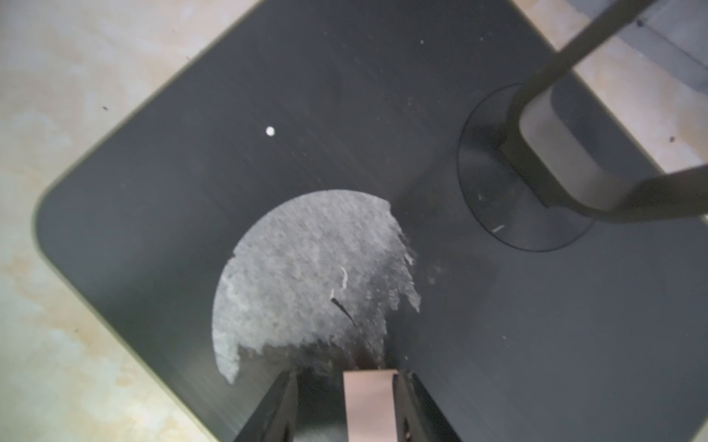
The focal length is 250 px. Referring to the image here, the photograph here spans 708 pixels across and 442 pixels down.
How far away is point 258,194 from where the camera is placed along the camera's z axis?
0.102 m

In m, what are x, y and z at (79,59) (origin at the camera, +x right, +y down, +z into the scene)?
(-0.114, -0.067, 0.104)

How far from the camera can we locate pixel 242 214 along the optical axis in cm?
10.2

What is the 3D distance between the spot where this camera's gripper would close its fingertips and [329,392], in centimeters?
1.4

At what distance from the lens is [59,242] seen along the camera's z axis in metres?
0.098

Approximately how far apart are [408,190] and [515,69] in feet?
0.241

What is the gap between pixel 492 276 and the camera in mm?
106

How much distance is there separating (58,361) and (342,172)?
0.434 ft

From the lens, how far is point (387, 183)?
105 mm

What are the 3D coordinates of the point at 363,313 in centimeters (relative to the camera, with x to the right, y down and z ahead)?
(0.5, 3.2, 10.1)

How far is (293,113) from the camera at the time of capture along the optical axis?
0.342ft

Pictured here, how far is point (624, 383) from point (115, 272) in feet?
0.713

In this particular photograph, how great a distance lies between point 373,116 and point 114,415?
154 mm

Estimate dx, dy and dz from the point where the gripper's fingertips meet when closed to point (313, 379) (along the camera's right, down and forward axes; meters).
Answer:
(-0.015, 0.006, 0.004)

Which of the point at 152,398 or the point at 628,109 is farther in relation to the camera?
the point at 628,109

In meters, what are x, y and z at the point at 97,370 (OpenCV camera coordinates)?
(-0.100, 0.053, 0.098)

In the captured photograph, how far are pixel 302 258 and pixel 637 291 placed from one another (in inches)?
5.84

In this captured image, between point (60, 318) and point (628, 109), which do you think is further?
point (628, 109)

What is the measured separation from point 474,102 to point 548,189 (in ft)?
0.150

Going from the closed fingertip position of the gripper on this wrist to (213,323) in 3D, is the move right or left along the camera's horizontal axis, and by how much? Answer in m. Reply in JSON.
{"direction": "left", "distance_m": 0.055}

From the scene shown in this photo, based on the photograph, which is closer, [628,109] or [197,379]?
[197,379]

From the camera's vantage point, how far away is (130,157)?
10.1 centimetres

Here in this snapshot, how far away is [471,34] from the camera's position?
112 millimetres

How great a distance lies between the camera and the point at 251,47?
0.106 meters

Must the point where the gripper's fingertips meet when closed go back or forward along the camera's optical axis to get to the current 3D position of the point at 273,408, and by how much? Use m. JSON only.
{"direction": "back", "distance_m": 0.026}
